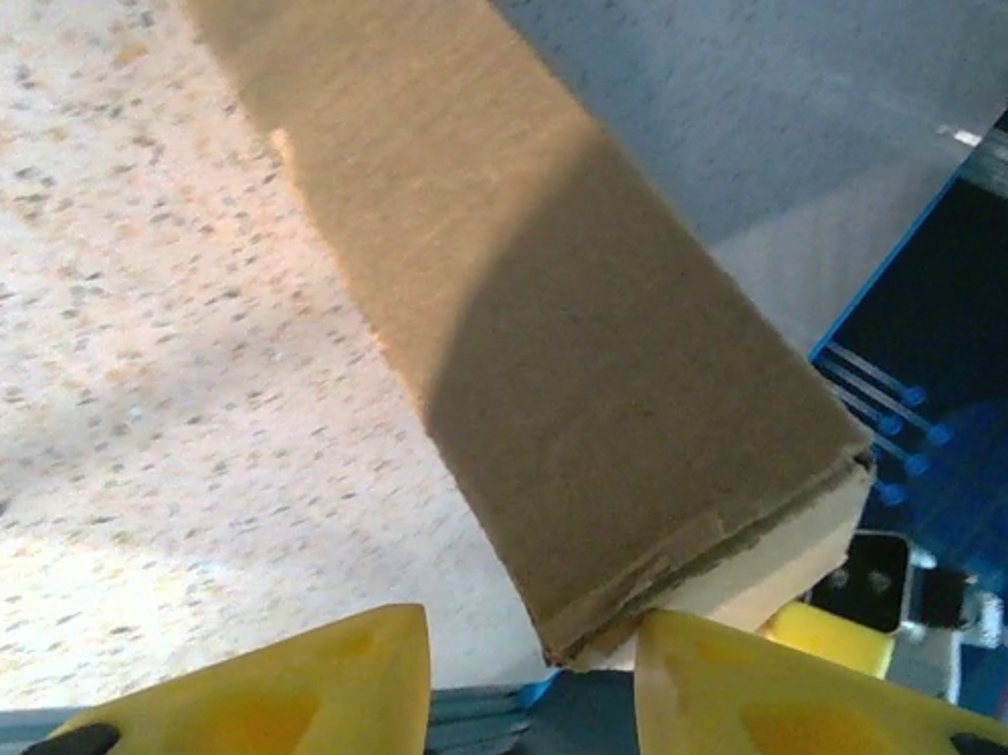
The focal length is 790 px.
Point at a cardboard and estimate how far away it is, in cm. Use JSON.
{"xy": [647, 453], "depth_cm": 9.6}
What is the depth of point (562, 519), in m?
0.096
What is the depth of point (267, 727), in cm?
7.2
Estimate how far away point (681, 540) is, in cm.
9.2
